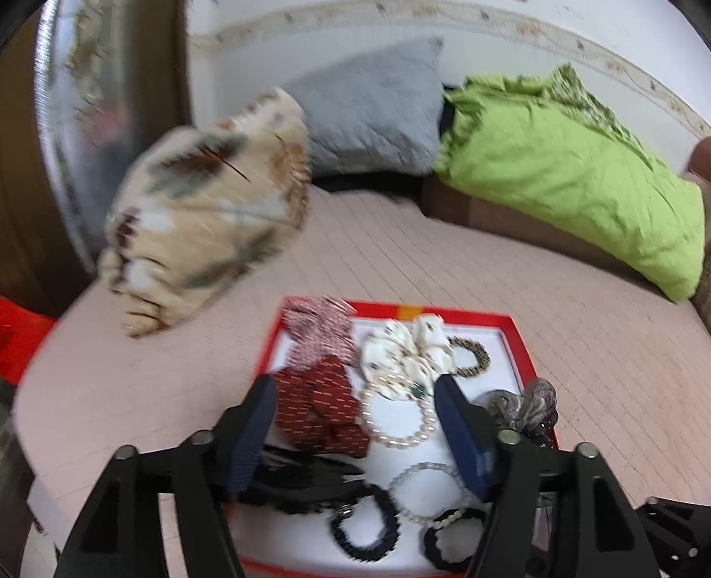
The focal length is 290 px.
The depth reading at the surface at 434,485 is 0.183 m.
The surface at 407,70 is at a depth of 0.491 m.
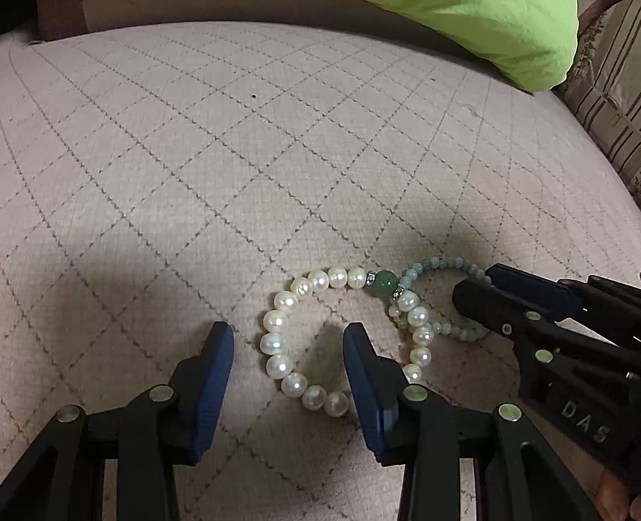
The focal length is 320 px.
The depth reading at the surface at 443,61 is 0.320 m.
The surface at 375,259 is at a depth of 0.153 m.
